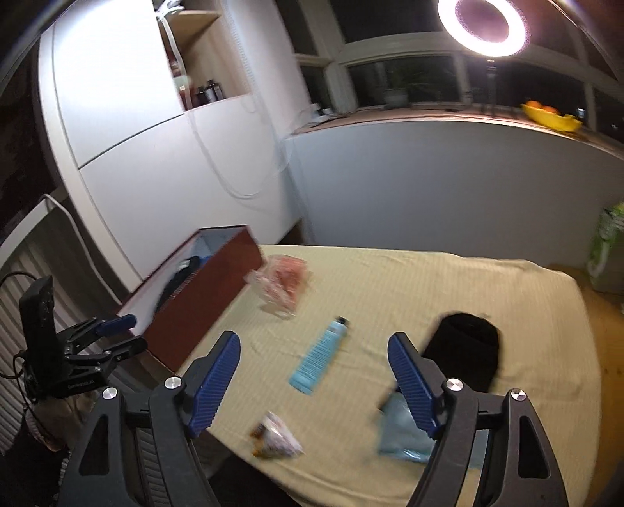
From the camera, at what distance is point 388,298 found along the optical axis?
1.101 feet

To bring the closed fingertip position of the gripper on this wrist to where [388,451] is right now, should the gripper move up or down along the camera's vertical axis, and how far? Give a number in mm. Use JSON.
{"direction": "down", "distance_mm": 138}

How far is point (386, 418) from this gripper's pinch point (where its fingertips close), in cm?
14.5

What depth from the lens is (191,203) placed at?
525 millimetres

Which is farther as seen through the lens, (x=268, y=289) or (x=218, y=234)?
(x=218, y=234)

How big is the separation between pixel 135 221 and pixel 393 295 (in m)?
0.526

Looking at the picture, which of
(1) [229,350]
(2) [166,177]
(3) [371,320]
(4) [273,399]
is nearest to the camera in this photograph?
(1) [229,350]

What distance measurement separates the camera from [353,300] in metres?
0.357

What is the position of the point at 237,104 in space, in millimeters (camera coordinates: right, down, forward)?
(-229, -497, 569)

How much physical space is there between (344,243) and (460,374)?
741mm

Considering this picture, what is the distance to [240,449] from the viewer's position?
218 mm

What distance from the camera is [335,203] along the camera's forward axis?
810mm

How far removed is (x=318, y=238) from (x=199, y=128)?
1.995ft

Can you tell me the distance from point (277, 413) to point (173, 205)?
0.491m

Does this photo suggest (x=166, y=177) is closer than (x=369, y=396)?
No

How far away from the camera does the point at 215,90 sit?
611 mm

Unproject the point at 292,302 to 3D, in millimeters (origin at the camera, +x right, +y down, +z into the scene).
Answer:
(-34, 51, 380)

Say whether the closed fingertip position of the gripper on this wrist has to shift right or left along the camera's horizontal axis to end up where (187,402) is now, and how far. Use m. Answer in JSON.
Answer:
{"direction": "left", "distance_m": 0.043}

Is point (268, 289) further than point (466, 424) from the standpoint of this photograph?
Yes

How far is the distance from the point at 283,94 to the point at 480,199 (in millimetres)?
749

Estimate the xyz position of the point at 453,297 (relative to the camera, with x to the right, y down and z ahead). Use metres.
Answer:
(0.195, 0.039, 0.294)

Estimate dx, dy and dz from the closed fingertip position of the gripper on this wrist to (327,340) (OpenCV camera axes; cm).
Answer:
(1.7, 5.3, 16.7)

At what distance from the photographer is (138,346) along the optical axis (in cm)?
19.5

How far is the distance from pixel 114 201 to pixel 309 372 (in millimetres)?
494

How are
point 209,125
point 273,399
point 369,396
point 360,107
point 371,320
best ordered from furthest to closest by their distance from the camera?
point 360,107 > point 209,125 > point 371,320 > point 273,399 > point 369,396

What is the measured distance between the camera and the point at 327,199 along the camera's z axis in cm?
81.1

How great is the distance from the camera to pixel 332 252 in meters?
0.469
